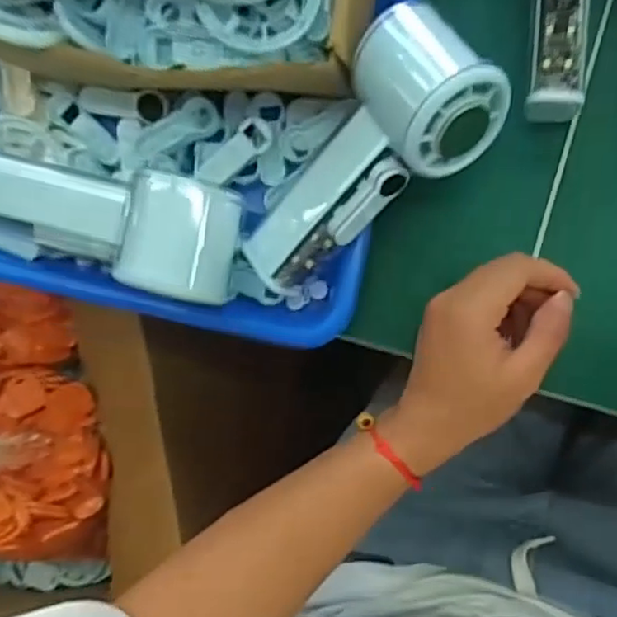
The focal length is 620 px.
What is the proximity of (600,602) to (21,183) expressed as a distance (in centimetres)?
44.2

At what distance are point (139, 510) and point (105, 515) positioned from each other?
0.126 feet

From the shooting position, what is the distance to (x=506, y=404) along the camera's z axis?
301mm

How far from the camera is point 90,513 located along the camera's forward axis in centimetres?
68.7

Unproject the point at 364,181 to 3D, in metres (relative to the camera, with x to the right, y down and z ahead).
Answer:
(0.031, -0.060, 0.316)

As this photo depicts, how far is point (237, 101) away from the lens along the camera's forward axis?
38.1 cm

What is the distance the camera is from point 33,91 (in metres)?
0.41

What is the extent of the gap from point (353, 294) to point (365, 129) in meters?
0.09

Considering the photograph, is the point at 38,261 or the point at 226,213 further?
the point at 38,261

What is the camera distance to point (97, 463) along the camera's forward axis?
678mm

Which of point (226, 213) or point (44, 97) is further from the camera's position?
point (44, 97)

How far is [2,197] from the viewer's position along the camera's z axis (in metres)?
0.38

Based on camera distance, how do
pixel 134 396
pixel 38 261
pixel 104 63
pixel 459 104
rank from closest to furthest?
pixel 459 104 → pixel 104 63 → pixel 38 261 → pixel 134 396

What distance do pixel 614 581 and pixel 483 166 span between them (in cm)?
30.8

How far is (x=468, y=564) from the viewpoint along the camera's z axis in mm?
396

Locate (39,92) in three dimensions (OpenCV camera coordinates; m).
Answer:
(-0.144, -0.117, 0.409)

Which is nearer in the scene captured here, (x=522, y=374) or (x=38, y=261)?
(x=522, y=374)

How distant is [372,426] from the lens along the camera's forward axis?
1.086 feet

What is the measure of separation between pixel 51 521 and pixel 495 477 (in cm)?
46.3

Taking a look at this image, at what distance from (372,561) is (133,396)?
1.215ft

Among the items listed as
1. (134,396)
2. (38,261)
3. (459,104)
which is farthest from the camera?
(134,396)

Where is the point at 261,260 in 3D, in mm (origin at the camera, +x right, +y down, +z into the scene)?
(-20, -23, 346)

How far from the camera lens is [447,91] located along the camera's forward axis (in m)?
0.28
